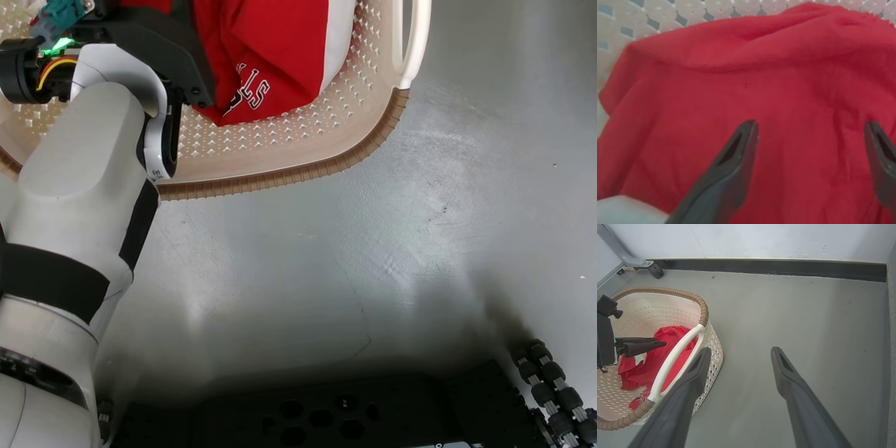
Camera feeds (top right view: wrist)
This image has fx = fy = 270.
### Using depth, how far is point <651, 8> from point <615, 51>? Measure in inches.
1.2 inches.

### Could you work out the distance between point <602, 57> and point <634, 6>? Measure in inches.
1.2 inches.

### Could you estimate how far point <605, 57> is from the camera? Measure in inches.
5.7 inches.

